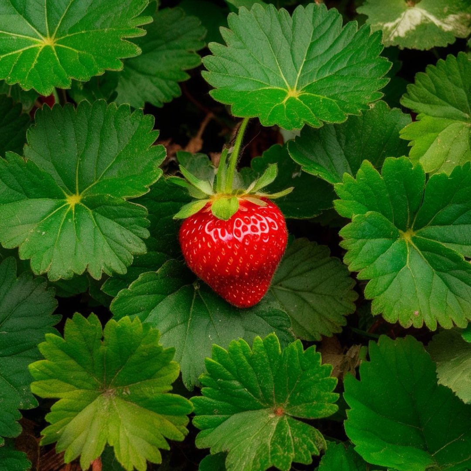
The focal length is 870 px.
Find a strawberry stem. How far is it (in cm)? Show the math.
Pixel: (235, 155)
Edge pixels: (226, 192), (244, 117)
Apparent span = sqrt((244 - 226)^2 + (192 - 117)^2) = 77 px
True span ≈ 2.1 cm
Depth = focal length * true span / apparent span = 870 * 2.1 / 77 = 23.7 cm
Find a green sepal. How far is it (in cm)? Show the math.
Pixel: (188, 187)
Edge pixels: (168, 176), (205, 197)
Apparent span = sqrt((205 - 168)^2 + (197 - 176)^2) = 43 px
True span ≈ 1.2 cm
Depth = focal length * true span / apparent span = 870 * 1.2 / 43 = 24.3 cm
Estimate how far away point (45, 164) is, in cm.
24.1
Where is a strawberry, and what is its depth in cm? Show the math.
Pixel: (233, 230)
Edge pixels: (242, 121), (244, 306)
Apparent span = sqrt((244 - 242)^2 + (306 - 121)^2) = 185 px
True span ≈ 5.0 cm
Depth = focal length * true span / apparent span = 870 * 5.0 / 185 = 23.5 cm
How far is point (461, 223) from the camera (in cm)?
23.5
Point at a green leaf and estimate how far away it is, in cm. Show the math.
Pixel: (295, 66)
Edge pixels: (204, 63), (387, 69)
Apparent span = sqrt((387 - 204)^2 + (69 - 63)^2) = 183 px
True span ≈ 5.2 cm
Depth = focal length * true span / apparent span = 870 * 5.2 / 183 = 24.7 cm
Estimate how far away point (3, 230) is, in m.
0.231
